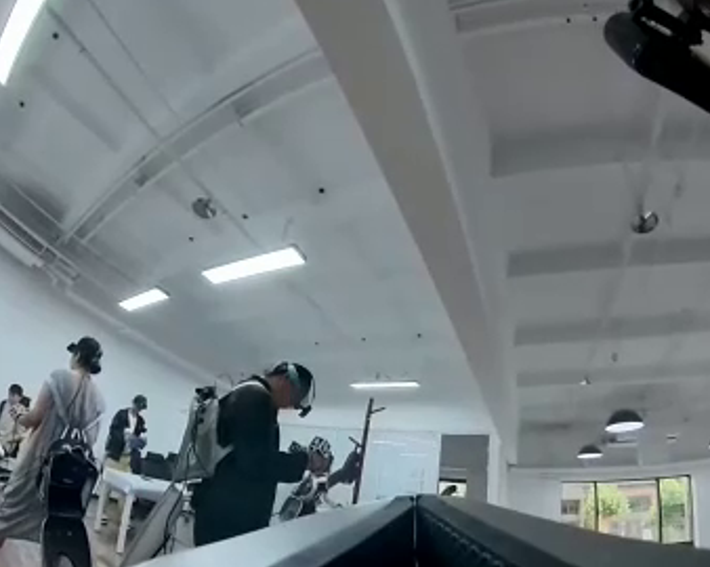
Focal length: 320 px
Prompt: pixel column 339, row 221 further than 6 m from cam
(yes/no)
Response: No

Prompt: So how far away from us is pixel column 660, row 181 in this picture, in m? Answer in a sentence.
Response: The distance between the lens and pixel column 660, row 181 is 1.83 m.

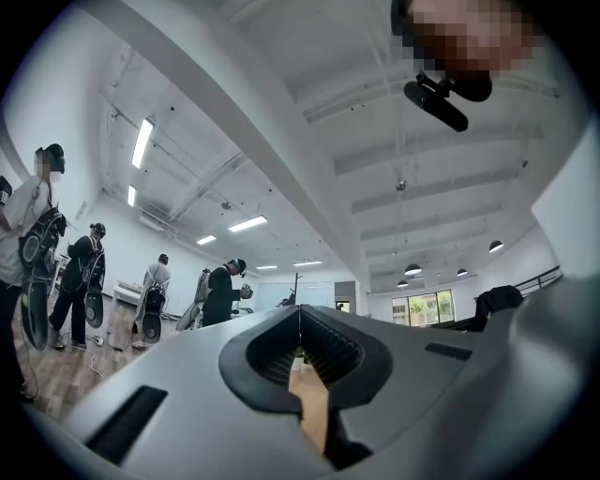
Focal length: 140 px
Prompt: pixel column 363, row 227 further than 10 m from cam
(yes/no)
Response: No

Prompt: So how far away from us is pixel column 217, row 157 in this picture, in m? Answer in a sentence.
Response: The distance between the lens and pixel column 217, row 157 is 2.02 m.

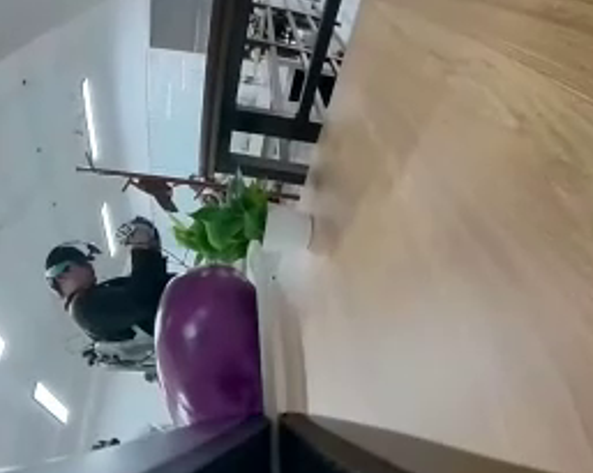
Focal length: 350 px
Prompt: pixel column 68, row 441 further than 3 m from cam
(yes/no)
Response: Yes

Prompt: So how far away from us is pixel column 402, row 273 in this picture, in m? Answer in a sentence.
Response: The distance between the lens and pixel column 402, row 273 is 0.33 m.

